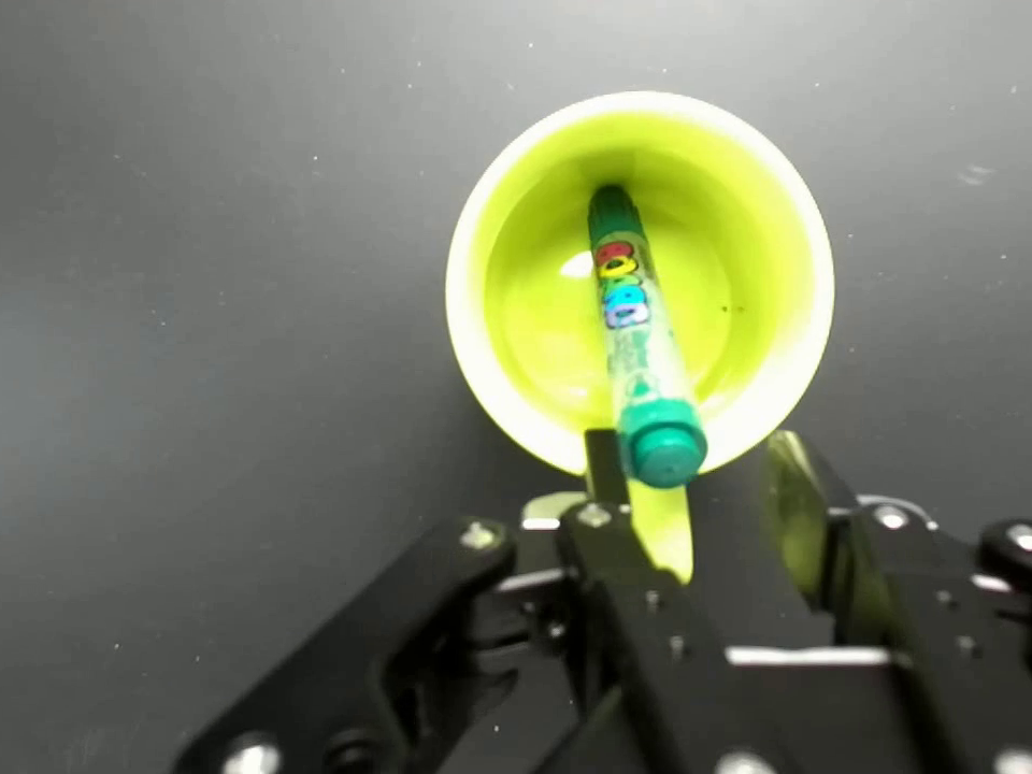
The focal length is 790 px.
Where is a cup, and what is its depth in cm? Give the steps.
Position in the image: (650, 141)
Edges: (445, 287), (832, 277)
Size in the image = √((832 − 445)² + (287 − 277)²) = 387 px
Real size ≈ 8.7 cm
Distance from the camera = focal length × real size ÷ size in the image = 790 × 8.7 ÷ 387 = 17.8 cm
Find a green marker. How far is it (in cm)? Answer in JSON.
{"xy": [650, 383], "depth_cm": 17.5}
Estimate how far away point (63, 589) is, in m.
0.28
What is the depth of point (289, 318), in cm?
27.4
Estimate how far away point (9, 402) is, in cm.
27.6
